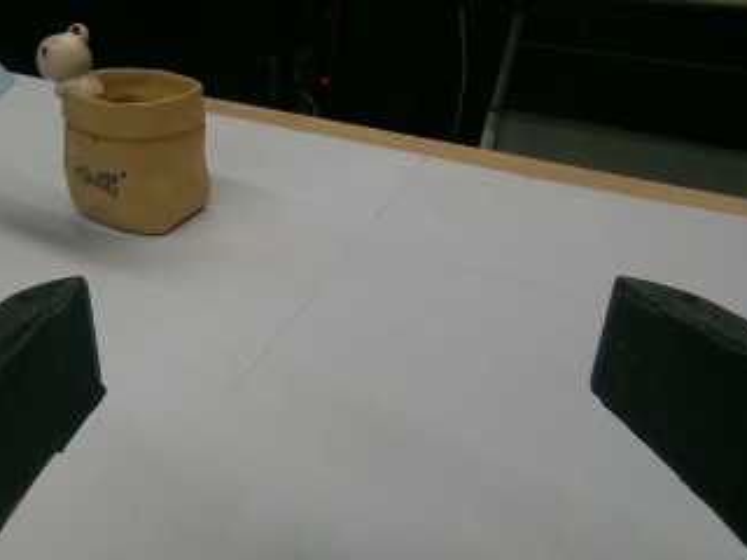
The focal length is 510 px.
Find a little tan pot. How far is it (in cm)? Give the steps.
Position in the image: (134, 134)
Opposite edges: (64, 150), (204, 150)
Apparent size = 204 − 64 = 140 px
Physical size ≈ 7.8 cm
Depth = focal length × physical size ÷ apparent size = 510 × 7.8 ÷ 140 = 28.4 cm
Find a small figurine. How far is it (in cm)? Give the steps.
Position in the image: (64, 64)
Opposite edges: (41, 71), (88, 58)
Apparent size = √((88 − 41)² + (71 − 58)²) = 49 px
Physical size ≈ 2.4 cm
Depth = focal length × physical size ÷ apparent size = 510 × 2.4 ÷ 49 = 25.0 cm
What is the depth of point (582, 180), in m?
0.419
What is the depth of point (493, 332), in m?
0.233
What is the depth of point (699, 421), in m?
0.072
